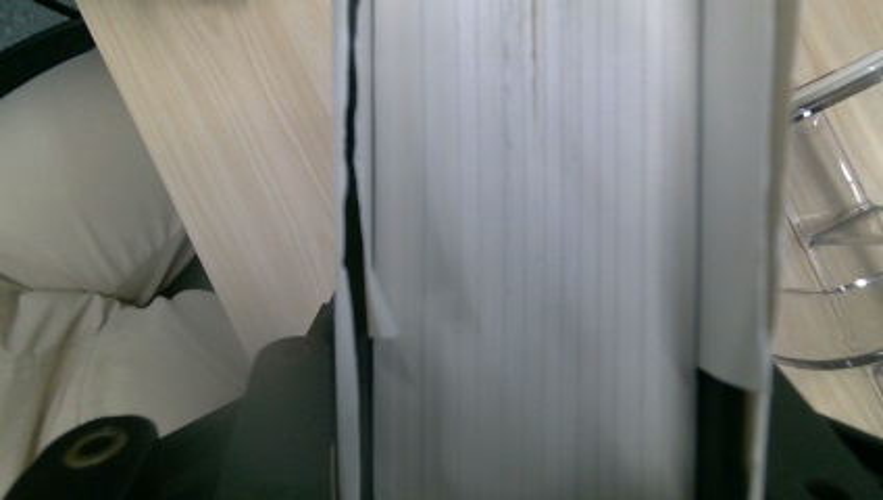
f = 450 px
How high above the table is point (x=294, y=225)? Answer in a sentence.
Point (x=294, y=225) is 0.0 in above the table.

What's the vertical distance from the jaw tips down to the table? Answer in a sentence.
The tool tip's height over the table is 6.0 in.

